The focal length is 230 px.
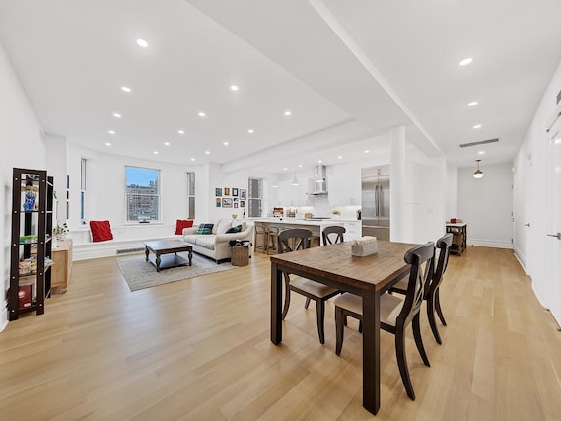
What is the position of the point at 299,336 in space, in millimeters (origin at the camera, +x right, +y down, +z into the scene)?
(168, 1188, 2172)

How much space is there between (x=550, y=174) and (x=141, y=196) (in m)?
8.80

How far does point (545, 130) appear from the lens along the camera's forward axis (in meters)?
2.92

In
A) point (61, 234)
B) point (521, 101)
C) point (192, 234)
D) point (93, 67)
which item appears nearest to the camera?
point (93, 67)

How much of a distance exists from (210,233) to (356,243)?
525cm

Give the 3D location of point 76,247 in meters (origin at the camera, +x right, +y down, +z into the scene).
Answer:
(-4.76, 0.87, 5.20)

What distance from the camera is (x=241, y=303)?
292 cm

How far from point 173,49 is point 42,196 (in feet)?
7.24

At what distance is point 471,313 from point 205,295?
3.26m

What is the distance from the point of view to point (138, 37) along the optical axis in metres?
2.12

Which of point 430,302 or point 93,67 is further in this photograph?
point 93,67

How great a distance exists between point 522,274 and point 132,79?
697 centimetres

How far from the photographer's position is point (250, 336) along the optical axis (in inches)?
84.9

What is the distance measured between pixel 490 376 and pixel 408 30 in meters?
2.74

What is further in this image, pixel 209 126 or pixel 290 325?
pixel 209 126

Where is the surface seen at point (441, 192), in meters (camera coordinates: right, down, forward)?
(3.95, -0.44, 5.82)

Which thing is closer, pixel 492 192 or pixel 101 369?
pixel 101 369

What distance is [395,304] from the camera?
1.79 m

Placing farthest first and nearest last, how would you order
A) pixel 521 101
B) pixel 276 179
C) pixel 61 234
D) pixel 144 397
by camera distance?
pixel 276 179, pixel 61 234, pixel 521 101, pixel 144 397

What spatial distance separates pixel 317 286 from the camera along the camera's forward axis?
7.02 feet

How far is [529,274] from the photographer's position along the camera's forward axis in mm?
4126

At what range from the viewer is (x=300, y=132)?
4.87 meters

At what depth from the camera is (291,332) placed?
7.36ft
